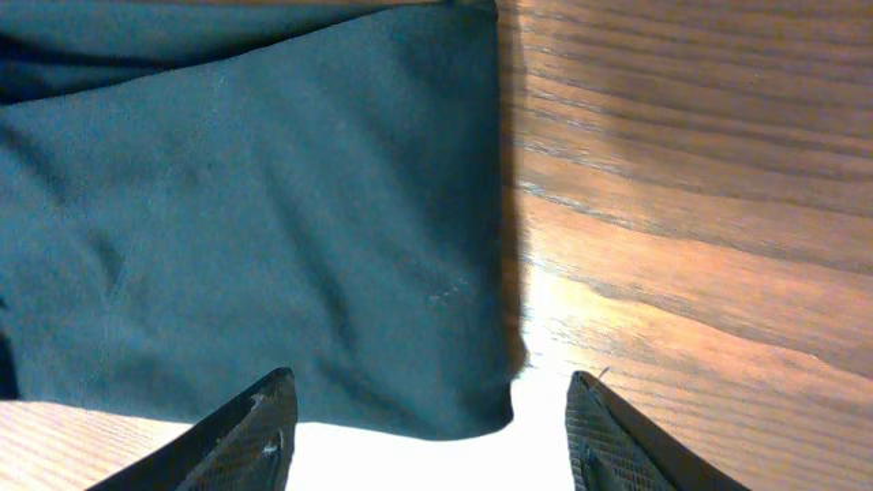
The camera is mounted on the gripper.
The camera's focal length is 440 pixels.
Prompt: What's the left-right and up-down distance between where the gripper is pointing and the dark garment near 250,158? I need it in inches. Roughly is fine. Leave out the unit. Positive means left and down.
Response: 3, -1

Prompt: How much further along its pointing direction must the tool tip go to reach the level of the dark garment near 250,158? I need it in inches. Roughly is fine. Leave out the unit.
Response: 4

